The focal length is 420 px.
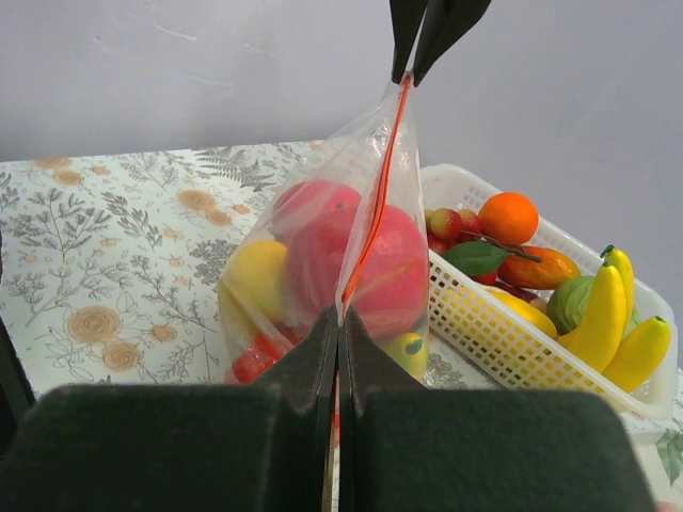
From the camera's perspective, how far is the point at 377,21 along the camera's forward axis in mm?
751

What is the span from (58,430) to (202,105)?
2.206ft

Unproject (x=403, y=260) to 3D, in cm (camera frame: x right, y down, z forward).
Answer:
(2.8, 0.0, 19.0)

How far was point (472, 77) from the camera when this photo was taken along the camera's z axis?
76.0cm

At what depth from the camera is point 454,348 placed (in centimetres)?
47.8

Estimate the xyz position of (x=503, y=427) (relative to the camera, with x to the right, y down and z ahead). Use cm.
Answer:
(1.2, 1.3, 3.2)

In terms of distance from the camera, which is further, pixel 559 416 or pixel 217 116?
pixel 217 116

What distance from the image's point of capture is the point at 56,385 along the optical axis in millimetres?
303

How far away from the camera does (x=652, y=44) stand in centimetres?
57.6

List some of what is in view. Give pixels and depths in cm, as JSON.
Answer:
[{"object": "white basket", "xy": [512, 357], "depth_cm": 41.4}]

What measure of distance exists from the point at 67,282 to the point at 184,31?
14.33 inches

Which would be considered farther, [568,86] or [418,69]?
[568,86]

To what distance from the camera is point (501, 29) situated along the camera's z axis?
706 mm

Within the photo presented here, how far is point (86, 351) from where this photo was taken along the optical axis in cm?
33.1

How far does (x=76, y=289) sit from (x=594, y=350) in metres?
0.457

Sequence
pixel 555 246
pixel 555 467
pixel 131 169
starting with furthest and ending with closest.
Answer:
pixel 555 246, pixel 131 169, pixel 555 467

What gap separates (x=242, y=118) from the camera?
2.272 feet

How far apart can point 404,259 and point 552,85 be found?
2.102ft
